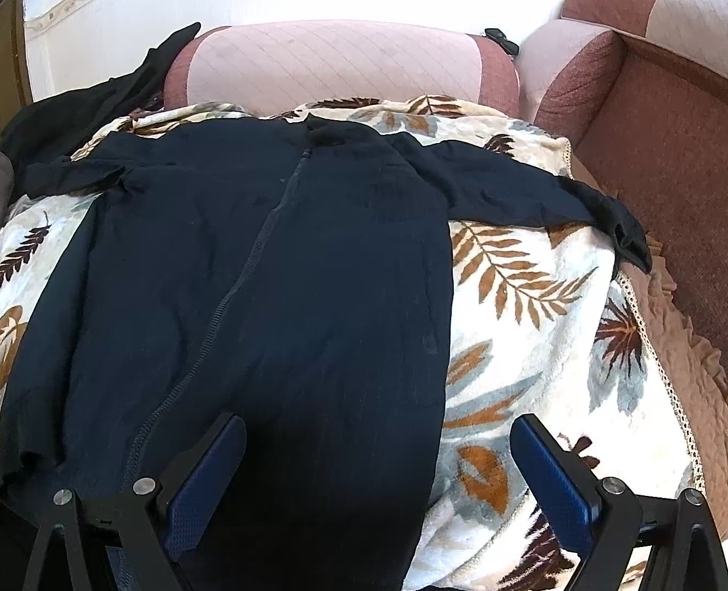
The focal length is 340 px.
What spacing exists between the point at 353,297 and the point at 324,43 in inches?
23.31

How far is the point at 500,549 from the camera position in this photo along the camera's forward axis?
5.29 inches

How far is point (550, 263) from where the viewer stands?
31.2cm

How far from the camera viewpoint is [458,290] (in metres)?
0.267

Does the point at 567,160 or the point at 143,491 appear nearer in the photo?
the point at 143,491

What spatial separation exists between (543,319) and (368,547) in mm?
217

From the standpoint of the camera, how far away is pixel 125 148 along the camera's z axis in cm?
37.6

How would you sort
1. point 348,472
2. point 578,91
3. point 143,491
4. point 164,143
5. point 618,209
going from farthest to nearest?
1. point 578,91
2. point 164,143
3. point 618,209
4. point 348,472
5. point 143,491

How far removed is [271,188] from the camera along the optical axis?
342 mm

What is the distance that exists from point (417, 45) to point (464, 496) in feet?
2.369

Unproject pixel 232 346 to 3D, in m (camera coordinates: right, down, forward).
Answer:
(-0.084, 0.032, 0.202)

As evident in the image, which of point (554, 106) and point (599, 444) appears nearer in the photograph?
point (599, 444)

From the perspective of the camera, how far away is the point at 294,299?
0.232m

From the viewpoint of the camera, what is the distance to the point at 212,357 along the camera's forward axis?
0.194 meters

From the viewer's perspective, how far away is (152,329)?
20.4 centimetres

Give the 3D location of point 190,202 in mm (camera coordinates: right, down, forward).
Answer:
(-181, -100, 309)

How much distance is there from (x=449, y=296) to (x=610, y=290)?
18.3cm

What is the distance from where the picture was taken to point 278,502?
144 millimetres

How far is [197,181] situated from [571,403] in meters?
0.405

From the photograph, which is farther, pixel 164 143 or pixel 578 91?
pixel 578 91

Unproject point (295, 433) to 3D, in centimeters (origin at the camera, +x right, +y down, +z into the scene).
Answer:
(-3.8, 7.4, 17.0)

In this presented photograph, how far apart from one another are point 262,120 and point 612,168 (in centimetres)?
63.6

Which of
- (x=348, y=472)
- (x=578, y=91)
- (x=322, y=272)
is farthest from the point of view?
(x=578, y=91)
